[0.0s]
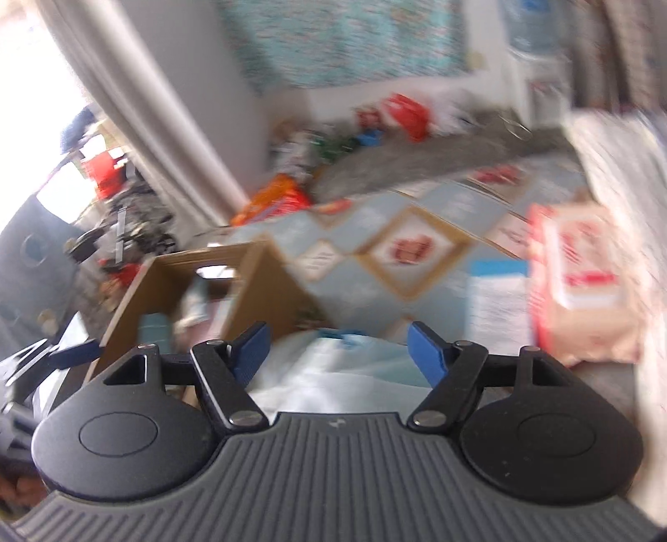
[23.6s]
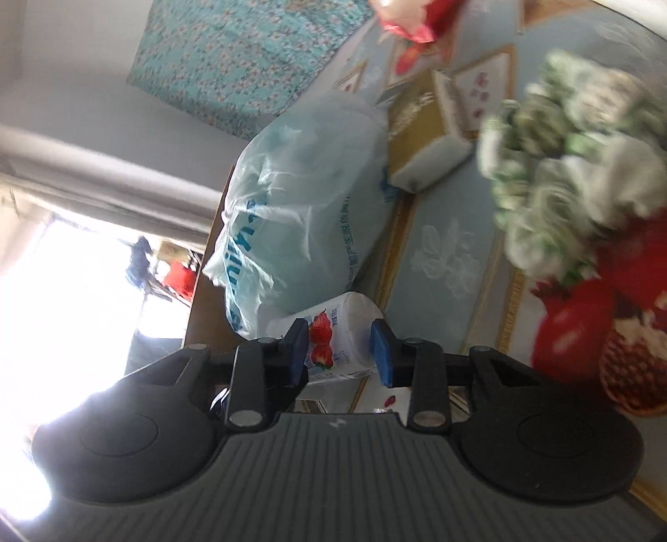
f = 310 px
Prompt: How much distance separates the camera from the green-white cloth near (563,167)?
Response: ~3.3 inches

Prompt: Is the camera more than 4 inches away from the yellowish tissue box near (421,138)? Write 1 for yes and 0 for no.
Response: 1

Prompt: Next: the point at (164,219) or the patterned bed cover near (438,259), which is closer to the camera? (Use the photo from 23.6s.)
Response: The patterned bed cover near (438,259)

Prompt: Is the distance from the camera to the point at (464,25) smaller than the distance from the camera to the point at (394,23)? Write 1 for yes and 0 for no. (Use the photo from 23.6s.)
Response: 1

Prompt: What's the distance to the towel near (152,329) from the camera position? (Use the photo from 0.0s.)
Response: ~18.0 inches

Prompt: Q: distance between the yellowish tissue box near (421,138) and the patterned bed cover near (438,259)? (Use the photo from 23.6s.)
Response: ~3.1 inches

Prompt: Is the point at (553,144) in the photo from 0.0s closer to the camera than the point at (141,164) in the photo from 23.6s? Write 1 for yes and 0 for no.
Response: 1

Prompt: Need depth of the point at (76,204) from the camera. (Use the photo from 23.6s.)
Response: ~58.2 inches

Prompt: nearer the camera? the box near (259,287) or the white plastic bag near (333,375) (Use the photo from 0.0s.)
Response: The white plastic bag

